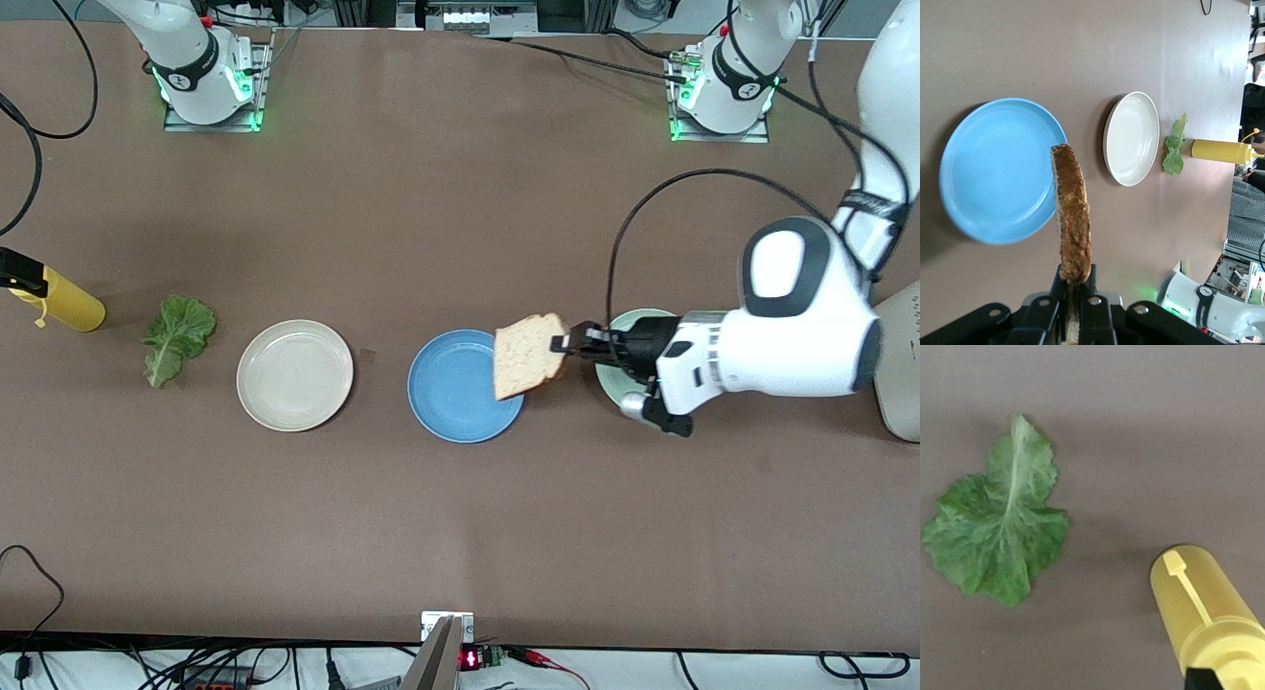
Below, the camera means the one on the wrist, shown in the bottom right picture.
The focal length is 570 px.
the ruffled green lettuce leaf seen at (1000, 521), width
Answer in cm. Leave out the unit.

14.0

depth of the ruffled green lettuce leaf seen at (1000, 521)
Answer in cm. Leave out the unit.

48.3

